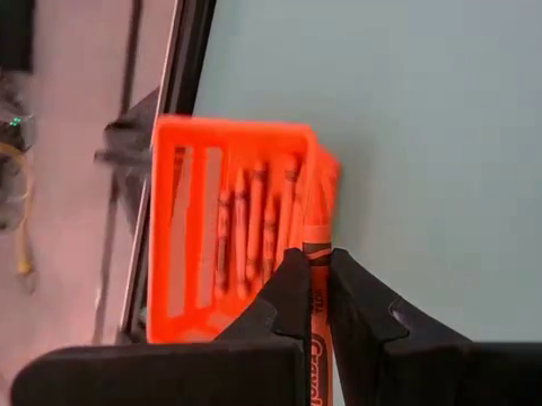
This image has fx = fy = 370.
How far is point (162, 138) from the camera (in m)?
0.224
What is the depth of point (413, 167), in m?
0.186
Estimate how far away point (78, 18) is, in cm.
178.0
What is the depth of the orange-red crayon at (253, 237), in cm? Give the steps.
Physical size ≈ 8.1 cm
Endpoints: (250, 280), (259, 163)
Size in pixels = sqrt((259 - 250)^2 + (280 - 163)^2) = 117 px
Depth = focal length * physical size / size in pixels = 370 * 8.1 / 117 = 25.6 cm
